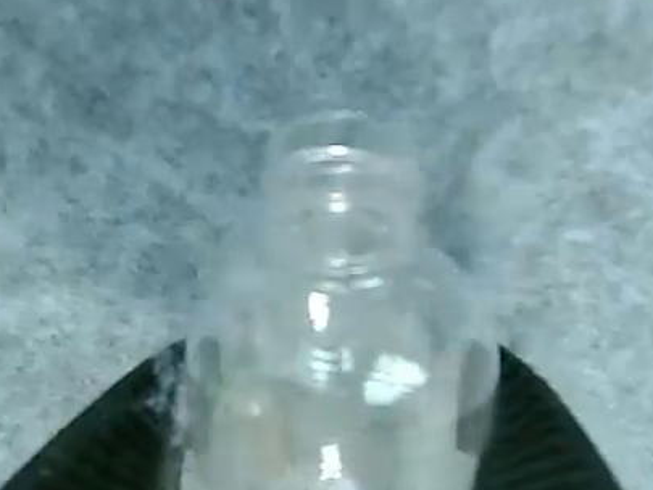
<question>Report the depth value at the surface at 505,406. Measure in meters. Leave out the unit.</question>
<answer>0.107</answer>
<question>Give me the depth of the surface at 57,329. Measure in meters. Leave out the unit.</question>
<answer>0.133</answer>
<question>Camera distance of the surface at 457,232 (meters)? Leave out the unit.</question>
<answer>0.120</answer>
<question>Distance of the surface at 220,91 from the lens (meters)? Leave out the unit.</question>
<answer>0.110</answer>
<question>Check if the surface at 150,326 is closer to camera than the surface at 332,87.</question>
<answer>no</answer>
